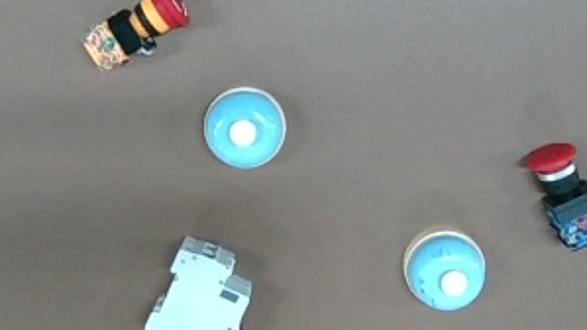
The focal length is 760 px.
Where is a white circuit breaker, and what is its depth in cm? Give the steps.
Position in the image: (207, 301)
Edges: (172, 284), (242, 315)
Span in the image = sqrt((242 - 172)**2 + (315 - 284)**2) = 77 px
True span ~ 5.9 cm
Distance from the camera = focal length * true span / span in the image = 760 * 5.9 / 77 = 58.2 cm
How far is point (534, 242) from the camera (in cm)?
61.1
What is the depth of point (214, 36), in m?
0.595
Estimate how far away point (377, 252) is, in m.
0.616
